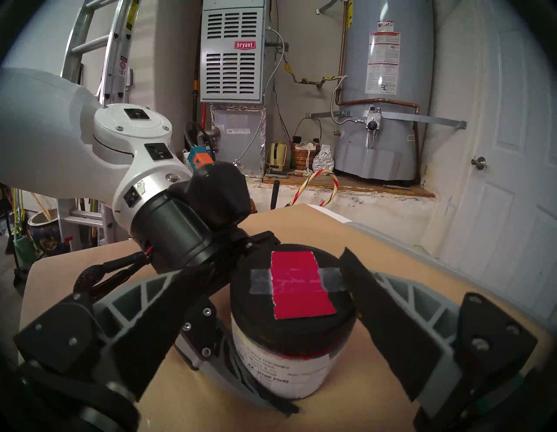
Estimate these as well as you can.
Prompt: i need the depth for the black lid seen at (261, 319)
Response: around 9.3 centimetres

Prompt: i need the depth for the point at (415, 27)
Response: around 102.2 centimetres

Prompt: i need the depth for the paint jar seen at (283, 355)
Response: around 9.2 centimetres

